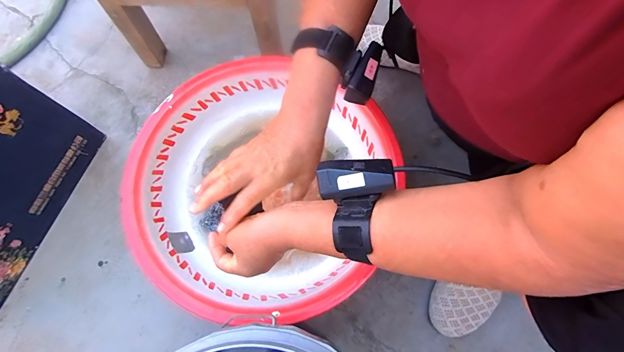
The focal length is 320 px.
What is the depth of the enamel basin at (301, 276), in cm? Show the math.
Opposite edges: (125, 164), (403, 164)
Real size ≈ 45.2 cm
Apparent size = 403 − 125 = 278 px
Depth = focal length × real size ÷ apparent size = 320 × 45.2 ÷ 278 = 52.0 cm
